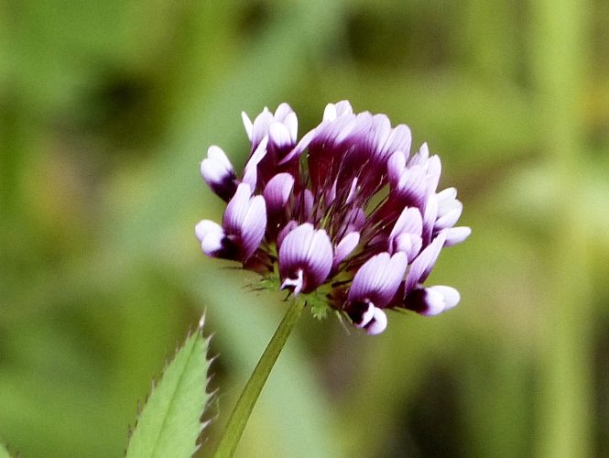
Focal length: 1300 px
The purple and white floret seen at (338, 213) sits 115 mm from the camera.
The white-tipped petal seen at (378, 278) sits 110 mm from the camera.
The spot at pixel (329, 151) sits 120 mm from the camera.
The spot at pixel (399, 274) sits 111 mm from the camera.
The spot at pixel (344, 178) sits 120 mm from the camera.
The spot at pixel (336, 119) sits 118 mm from the camera.
